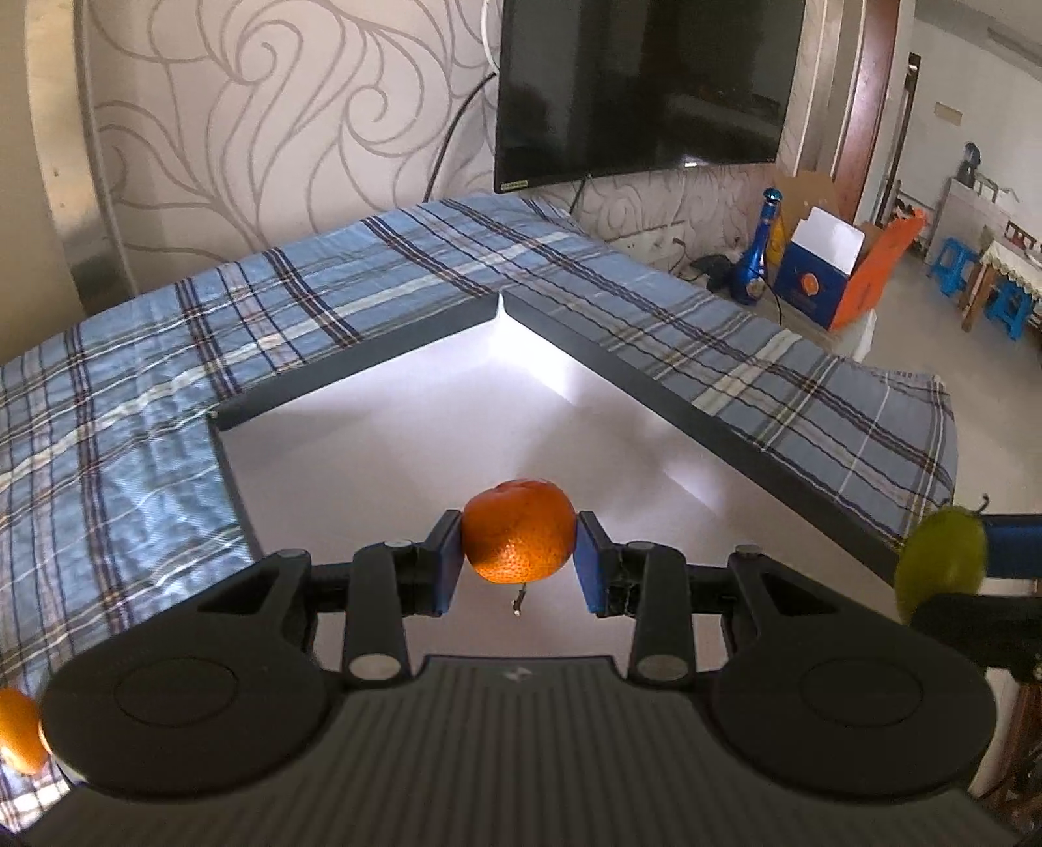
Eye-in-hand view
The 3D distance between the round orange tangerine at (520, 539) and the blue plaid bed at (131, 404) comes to 278 millimetres.
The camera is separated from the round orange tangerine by 134 millimetres.
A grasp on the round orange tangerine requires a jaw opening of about 36 millimetres.
